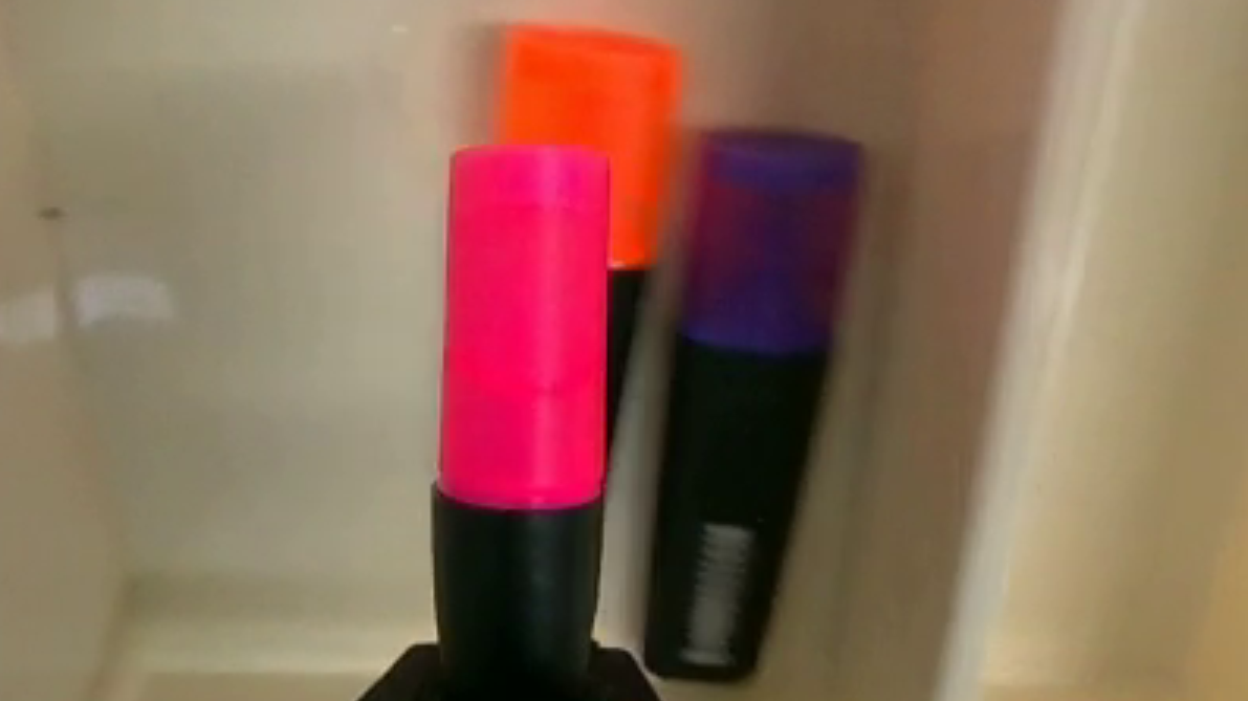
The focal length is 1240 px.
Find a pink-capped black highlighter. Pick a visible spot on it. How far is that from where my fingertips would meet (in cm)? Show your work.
Where the fingertips would meet: pixel (512, 677), depth ~ 14.9 cm
Pink-capped black highlighter: pixel (517, 491), depth ~ 11.4 cm
Ahead = object depth - fingertip depth = 11.4 - 14.9 = -3.5 cm
Right of the fingertips ~ 0.2 cm
Down from the fingertips ~ -2.1 cm
Distance = sqrt(ahead**2 + right**2 + down**2) = sqrt((-3.5)**2 + 0.2**2 + (-2.1)**2) = 4.1 cm
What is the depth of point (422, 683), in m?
0.129
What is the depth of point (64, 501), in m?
0.219
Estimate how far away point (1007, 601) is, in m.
0.243
